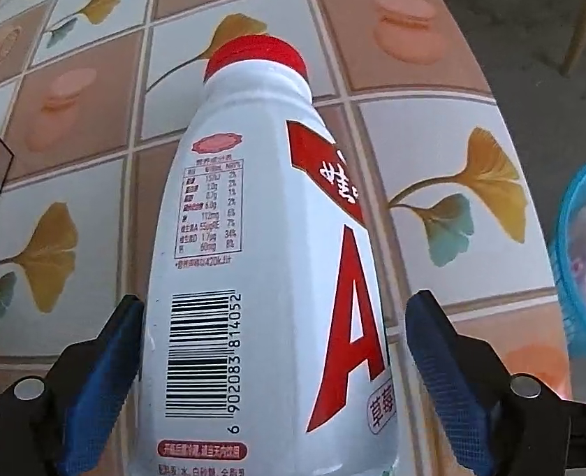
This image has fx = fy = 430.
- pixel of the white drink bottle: (260, 293)
